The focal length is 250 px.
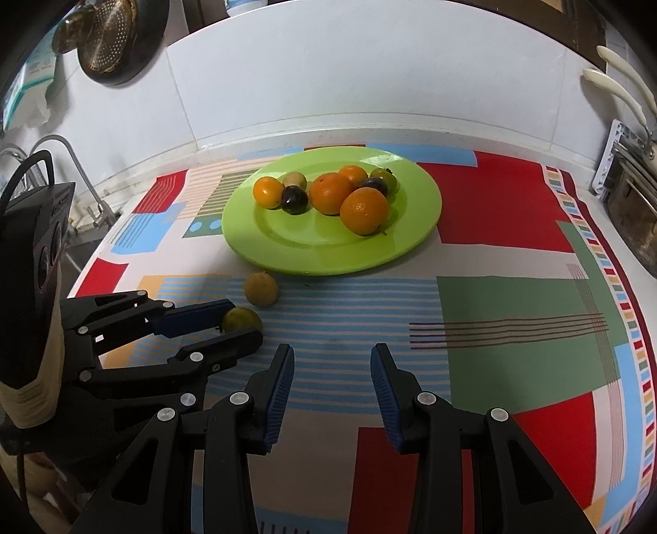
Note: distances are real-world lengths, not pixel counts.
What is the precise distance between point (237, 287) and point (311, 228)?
0.277 feet

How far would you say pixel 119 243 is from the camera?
270mm

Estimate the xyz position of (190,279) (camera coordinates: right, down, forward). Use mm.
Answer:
(-134, -2, 213)

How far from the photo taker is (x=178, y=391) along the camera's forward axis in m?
0.092

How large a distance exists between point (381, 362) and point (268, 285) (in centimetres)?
10.1

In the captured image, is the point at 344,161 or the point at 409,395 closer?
the point at 409,395

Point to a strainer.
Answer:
(115, 45)

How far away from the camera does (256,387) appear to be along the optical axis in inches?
3.38

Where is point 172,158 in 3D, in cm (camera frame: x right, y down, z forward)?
(-28.5, -22.1, 34.6)

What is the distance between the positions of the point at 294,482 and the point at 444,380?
0.109 metres

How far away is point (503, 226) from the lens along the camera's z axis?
214 mm

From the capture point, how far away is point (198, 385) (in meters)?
0.099

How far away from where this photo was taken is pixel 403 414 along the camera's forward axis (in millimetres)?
71

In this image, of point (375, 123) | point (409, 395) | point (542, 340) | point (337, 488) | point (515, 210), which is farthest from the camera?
point (375, 123)

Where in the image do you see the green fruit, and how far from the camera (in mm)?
[240,319], 154 mm

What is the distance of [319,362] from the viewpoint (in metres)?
0.155

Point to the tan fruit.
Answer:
(261,288)

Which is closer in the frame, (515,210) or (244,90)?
(515,210)

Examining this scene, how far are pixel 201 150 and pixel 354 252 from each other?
0.338 metres

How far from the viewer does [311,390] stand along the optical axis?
0.144 meters
